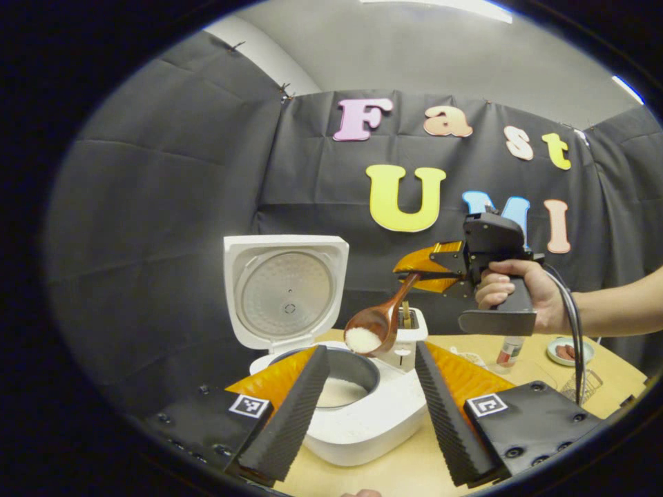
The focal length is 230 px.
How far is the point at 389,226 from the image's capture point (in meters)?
0.93

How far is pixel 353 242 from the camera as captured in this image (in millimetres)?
970

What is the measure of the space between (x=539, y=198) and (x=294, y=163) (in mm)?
1296

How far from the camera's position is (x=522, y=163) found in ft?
2.44

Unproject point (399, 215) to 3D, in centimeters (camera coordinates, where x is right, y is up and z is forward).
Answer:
(29.4, 16.8, 91.9)

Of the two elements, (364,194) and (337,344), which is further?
(364,194)

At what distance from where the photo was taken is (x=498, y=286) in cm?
17.3

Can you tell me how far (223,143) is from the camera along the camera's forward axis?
791 millimetres

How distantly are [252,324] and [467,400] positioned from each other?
420 mm

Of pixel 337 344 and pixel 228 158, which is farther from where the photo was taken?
pixel 228 158

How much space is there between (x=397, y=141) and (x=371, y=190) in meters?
0.33

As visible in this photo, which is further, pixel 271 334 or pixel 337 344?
pixel 337 344

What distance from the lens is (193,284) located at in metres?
0.73

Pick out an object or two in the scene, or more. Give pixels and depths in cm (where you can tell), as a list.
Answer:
- wire rack (590, 382)
- wooden spoon (375, 326)
- bottle (507, 348): 41.9 cm
- pot (340, 389): 43.8 cm
- white rice cooker (369, 420)
- wooden table (548, 373)

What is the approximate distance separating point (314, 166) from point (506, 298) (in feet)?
3.42

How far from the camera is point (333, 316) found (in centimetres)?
52.4

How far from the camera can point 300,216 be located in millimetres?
1027

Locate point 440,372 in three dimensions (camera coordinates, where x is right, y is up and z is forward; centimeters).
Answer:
(5.5, -7.6, 9.0)
